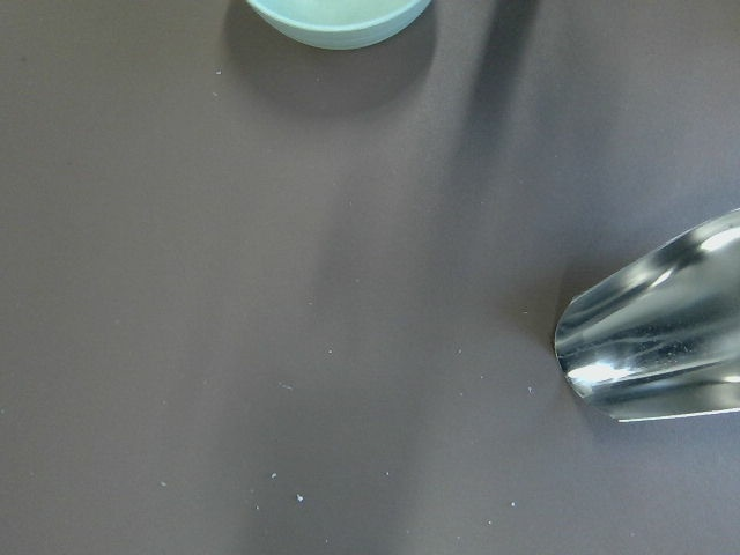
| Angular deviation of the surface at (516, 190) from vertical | 90° |
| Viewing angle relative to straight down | 8° |
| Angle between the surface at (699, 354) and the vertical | 73° |
